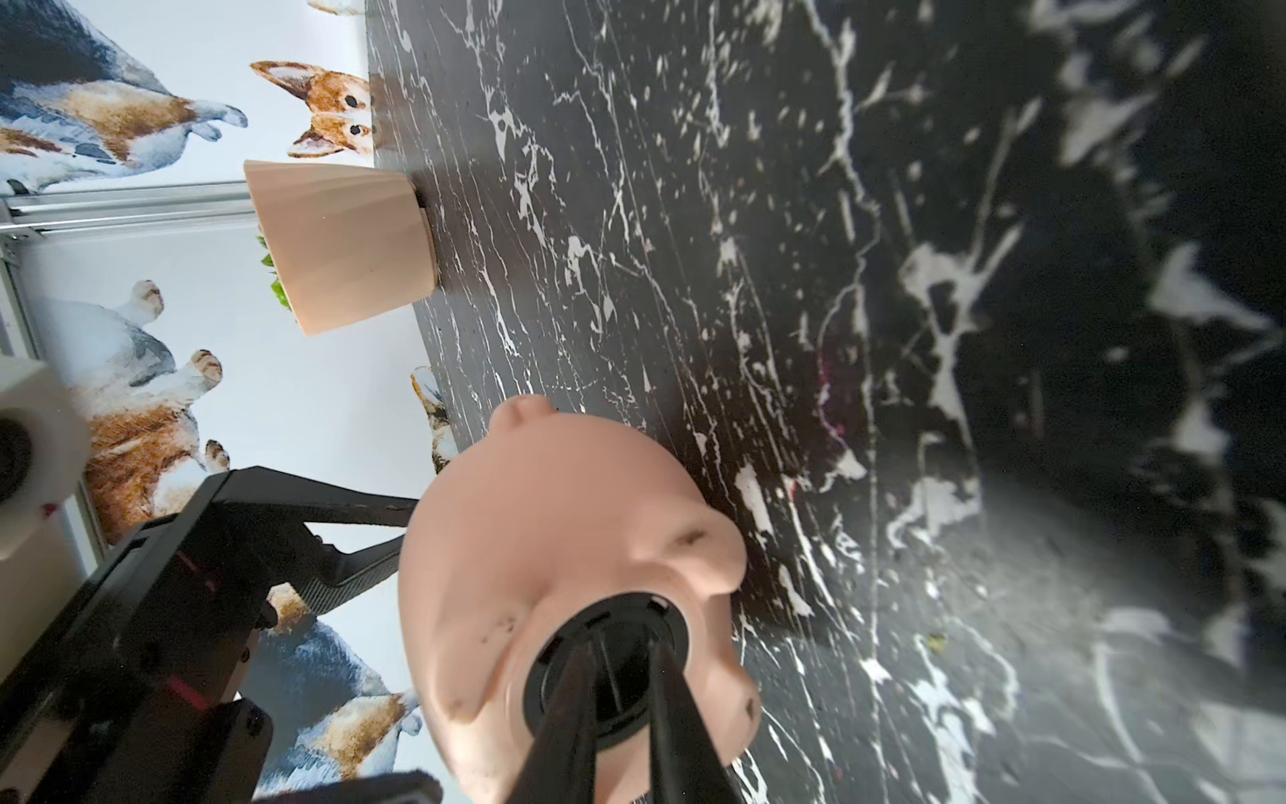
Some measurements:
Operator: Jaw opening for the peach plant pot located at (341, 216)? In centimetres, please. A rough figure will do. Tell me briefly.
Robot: 12 cm or so.
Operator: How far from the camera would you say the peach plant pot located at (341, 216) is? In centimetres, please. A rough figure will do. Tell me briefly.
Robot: It's roughly 36 cm from the lens.
